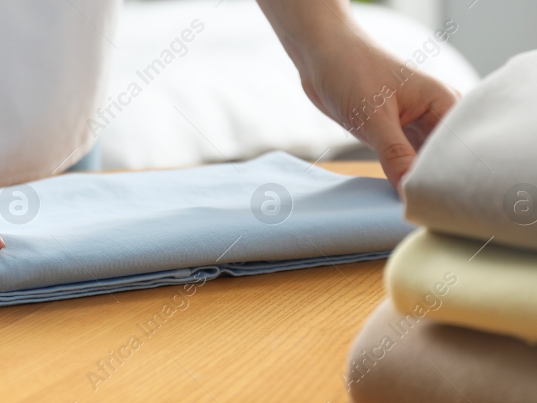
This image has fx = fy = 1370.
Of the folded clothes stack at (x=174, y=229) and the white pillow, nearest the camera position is the folded clothes stack.
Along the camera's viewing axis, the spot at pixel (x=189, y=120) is 1.92 metres out.
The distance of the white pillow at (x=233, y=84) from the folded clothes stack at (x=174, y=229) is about 1.03 metres.
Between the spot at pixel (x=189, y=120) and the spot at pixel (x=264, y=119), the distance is 0.11 metres.
